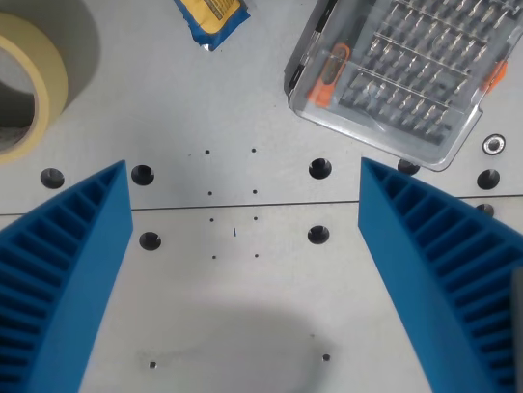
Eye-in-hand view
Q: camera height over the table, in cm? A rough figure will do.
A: It's 42 cm up.
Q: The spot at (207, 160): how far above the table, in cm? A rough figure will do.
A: Its height is 0 cm.
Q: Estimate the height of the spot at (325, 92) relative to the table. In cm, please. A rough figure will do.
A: It's 2 cm up.
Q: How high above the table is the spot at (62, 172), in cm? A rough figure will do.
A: Its height is 0 cm.
